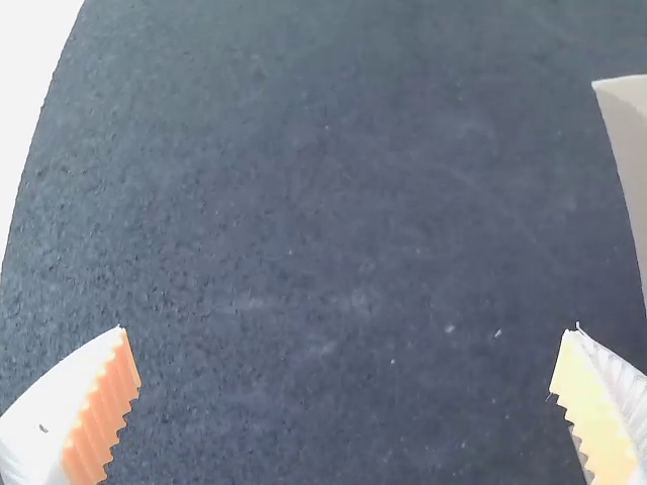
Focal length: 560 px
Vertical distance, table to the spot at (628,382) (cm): 18.1
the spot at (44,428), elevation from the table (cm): 19.2
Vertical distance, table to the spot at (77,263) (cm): 0.0
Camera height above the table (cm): 28.6
